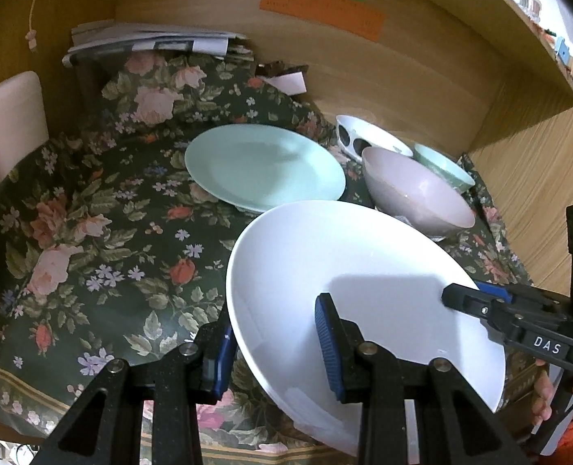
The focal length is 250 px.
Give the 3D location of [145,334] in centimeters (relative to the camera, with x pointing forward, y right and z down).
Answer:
(12.8, -8.7, 6.3)

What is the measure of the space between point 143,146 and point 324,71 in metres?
0.319

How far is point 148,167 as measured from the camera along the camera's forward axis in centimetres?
24.1

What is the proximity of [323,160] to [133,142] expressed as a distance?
0.251m

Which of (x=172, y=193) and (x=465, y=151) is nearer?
(x=172, y=193)

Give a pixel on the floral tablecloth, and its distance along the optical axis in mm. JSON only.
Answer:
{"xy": [76, 236], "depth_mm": 155}

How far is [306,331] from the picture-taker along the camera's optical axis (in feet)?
0.392

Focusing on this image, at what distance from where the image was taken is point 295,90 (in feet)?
1.084

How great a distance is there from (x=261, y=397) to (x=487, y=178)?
578mm

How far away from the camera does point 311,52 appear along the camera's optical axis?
344 millimetres

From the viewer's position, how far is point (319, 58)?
0.352 m

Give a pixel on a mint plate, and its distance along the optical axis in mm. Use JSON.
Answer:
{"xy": [263, 166], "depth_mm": 291}

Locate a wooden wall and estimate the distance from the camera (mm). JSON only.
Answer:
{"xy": [361, 69], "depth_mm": 364}

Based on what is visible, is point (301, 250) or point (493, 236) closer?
point (301, 250)

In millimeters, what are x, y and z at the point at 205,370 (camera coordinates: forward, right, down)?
(70, -26, 46)

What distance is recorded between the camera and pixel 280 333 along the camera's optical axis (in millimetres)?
108

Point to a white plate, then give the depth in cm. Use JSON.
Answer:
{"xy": [361, 276], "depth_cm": 16.3}

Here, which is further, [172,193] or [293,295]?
[172,193]

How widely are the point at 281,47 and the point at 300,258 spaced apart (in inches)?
14.71

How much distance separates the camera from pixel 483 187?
39.6cm

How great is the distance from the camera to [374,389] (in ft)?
0.189
